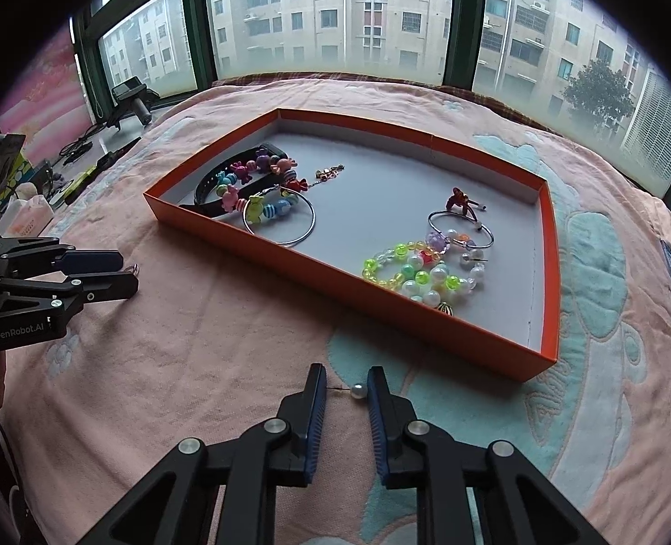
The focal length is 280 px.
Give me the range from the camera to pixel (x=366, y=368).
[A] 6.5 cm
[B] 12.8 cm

B

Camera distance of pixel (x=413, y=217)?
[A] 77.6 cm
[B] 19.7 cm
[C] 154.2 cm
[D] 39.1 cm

B

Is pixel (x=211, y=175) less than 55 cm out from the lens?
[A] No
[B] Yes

B

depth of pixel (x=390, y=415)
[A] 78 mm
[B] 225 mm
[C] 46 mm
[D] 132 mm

A

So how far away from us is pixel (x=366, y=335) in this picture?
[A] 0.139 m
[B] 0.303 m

A

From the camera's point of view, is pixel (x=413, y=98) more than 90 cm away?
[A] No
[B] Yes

A

